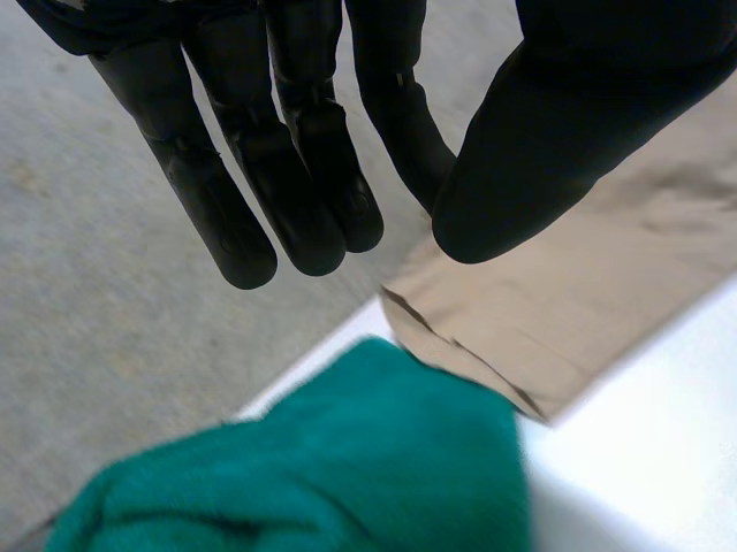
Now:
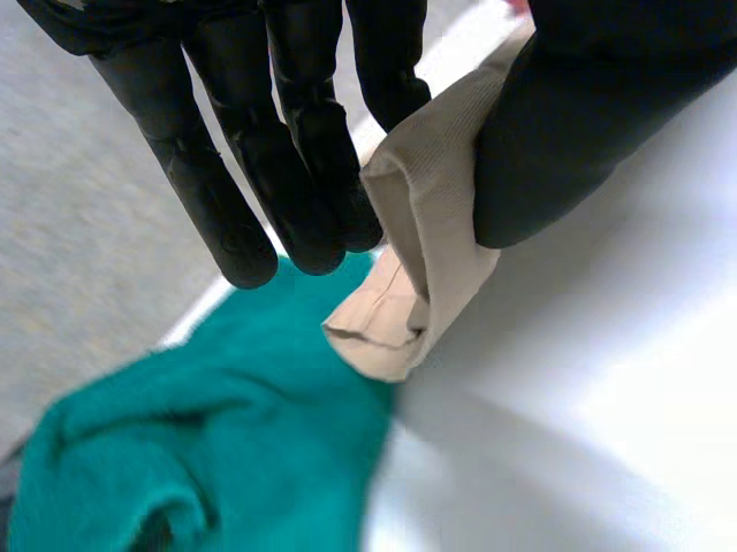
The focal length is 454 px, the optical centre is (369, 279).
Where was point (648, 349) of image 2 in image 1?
out of view
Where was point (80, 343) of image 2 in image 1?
[166, 395]
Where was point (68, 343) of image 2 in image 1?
[155, 393]
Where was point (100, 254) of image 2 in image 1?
[203, 306]
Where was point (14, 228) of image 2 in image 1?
[132, 271]
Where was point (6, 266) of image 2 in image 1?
[117, 306]
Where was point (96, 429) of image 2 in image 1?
[135, 515]
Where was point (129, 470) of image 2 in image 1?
out of view
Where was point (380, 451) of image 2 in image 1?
out of view
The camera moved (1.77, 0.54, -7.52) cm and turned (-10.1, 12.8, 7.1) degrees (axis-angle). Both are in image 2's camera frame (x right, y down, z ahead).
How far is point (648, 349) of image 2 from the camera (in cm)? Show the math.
Same point in image 1: out of view, so can't triangulate
Estimated depth ≈ 22.1 cm
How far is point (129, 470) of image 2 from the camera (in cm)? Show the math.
Same point in image 1: out of view, so can't triangulate
Estimated depth ≈ 29.8 cm
